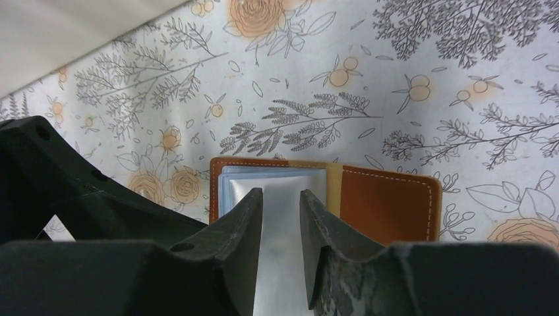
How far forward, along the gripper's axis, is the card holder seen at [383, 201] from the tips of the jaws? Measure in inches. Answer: It's 0.3 in.
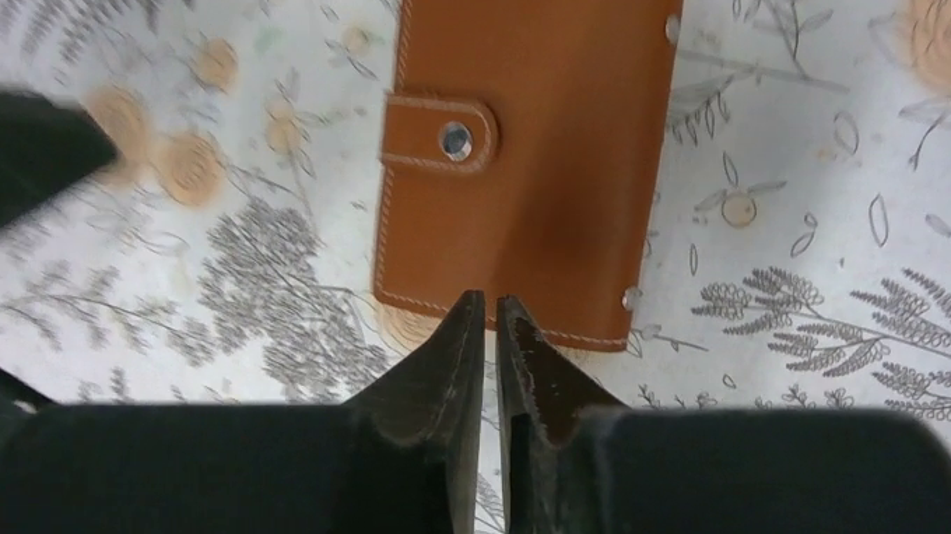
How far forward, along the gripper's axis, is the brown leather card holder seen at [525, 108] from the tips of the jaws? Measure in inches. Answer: It's 2.0 in.
